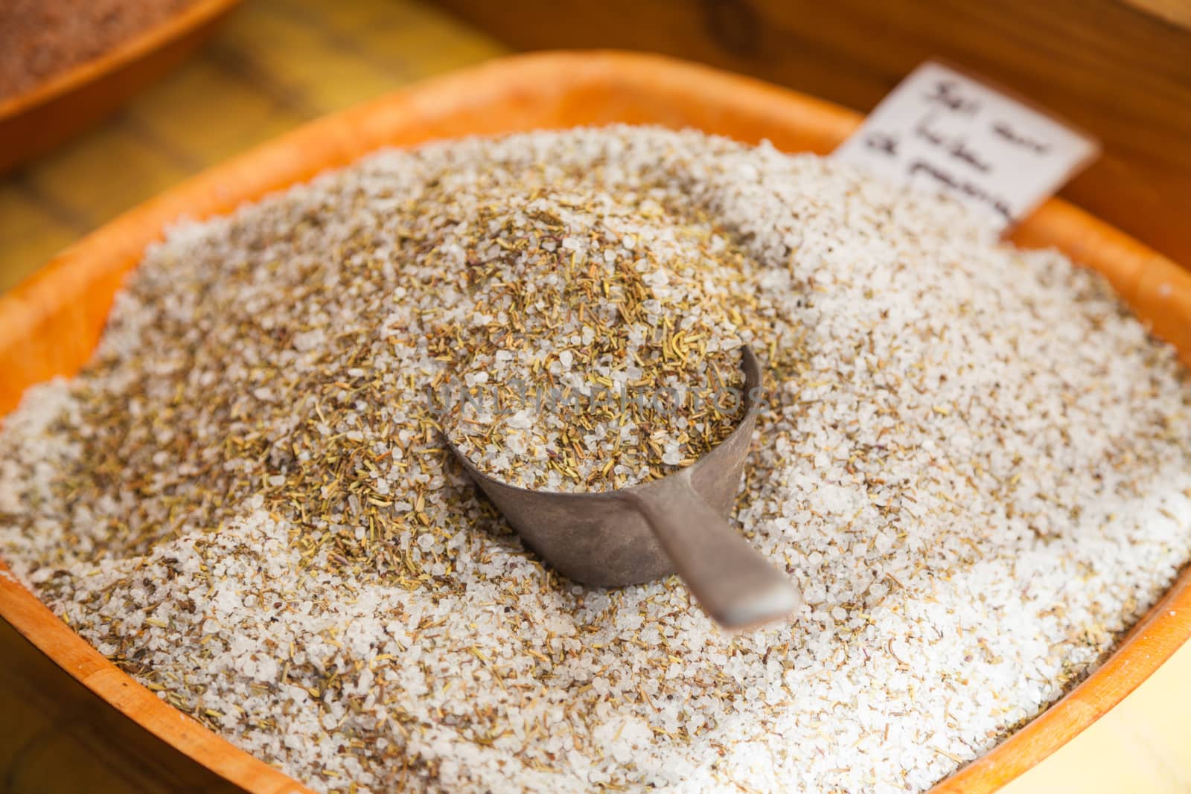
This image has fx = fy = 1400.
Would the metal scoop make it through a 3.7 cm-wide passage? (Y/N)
N.
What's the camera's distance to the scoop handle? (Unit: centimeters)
27.1
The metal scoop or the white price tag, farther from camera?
white price tag
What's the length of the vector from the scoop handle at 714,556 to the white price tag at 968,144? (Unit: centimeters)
20.6
